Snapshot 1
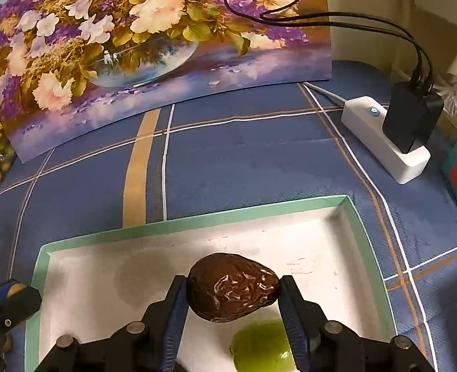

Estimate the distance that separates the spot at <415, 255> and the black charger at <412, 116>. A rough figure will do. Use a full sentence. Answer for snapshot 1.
The vector from the spot at <415, 255> to the black charger at <412, 116> has a length of 12cm.
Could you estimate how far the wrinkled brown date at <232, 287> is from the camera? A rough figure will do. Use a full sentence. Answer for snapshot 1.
In camera coordinates, the wrinkled brown date at <232, 287> has a depth of 10cm.
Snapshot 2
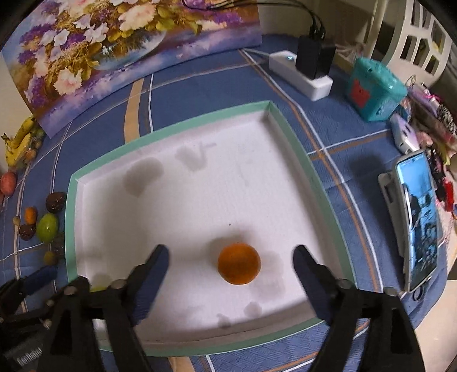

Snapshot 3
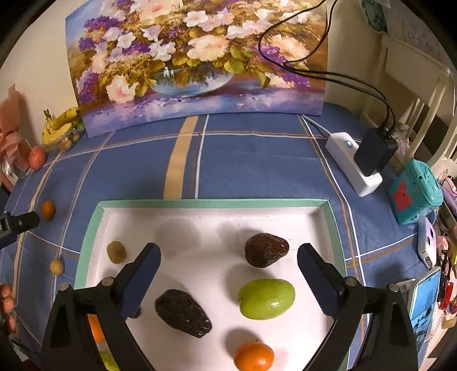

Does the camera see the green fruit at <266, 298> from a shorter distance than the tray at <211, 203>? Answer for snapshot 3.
Yes.
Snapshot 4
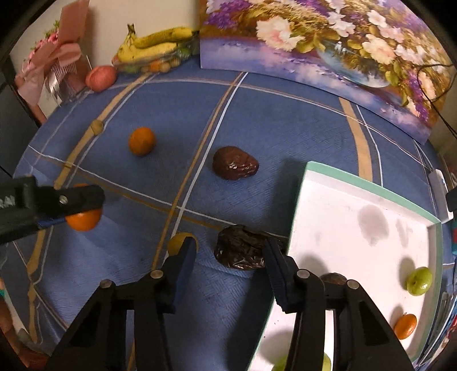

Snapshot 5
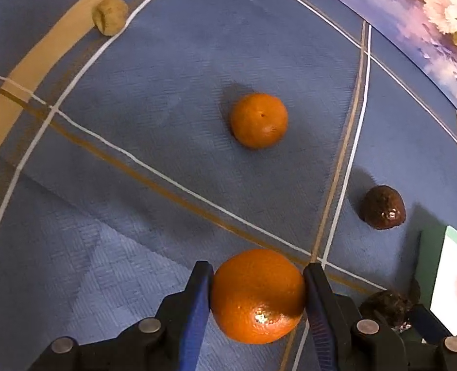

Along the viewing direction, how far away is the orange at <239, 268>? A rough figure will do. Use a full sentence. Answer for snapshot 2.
The camera sees the orange at <239, 268> at a depth of 13cm.
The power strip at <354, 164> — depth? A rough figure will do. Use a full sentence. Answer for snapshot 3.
The distance between the lens and the power strip at <354, 164> is 21cm.
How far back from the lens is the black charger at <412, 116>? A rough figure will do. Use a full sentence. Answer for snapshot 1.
In camera coordinates, the black charger at <412, 116> has a depth of 17cm.
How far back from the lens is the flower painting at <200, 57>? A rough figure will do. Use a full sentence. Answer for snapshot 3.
From where the picture was taken, the flower painting at <200, 57> is about 25cm away.
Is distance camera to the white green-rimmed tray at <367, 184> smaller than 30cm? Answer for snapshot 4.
Yes.
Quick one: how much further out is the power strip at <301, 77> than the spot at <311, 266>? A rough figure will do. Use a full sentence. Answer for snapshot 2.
With the spot at <311, 266> set to zero depth, the power strip at <301, 77> sits at 15cm.
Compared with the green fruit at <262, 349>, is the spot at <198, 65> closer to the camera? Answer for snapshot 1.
No.
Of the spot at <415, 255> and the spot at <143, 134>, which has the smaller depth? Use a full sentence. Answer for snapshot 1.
Comparing how far the spot at <415, 255> and the spot at <143, 134> are from the camera, the nearer is the spot at <415, 255>.
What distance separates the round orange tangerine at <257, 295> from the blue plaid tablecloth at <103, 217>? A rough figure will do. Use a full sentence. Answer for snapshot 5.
Taking depth into account, the round orange tangerine at <257, 295> and the blue plaid tablecloth at <103, 217> are 10cm apart.
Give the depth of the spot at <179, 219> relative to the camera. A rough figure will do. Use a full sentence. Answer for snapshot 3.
The distance between the lens and the spot at <179, 219> is 20cm.
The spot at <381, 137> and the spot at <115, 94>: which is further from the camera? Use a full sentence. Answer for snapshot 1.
Of the spot at <381, 137> and the spot at <115, 94>, the camera is farther from the spot at <115, 94>.
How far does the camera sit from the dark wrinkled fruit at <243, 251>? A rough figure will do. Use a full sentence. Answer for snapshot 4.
From where the picture was taken, the dark wrinkled fruit at <243, 251> is about 12cm away.
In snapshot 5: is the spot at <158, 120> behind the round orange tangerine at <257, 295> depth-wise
Yes.
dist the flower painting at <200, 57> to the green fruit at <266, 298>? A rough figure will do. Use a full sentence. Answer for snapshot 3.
Taking depth into account, the flower painting at <200, 57> and the green fruit at <266, 298> are 37cm apart.
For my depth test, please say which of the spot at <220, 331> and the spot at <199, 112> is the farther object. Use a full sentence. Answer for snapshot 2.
Measured from the camera, the farther of the spot at <220, 331> and the spot at <199, 112> is the spot at <199, 112>.
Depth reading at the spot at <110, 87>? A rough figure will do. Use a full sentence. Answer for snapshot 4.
The spot at <110, 87> lies at roughly 30cm from the camera.
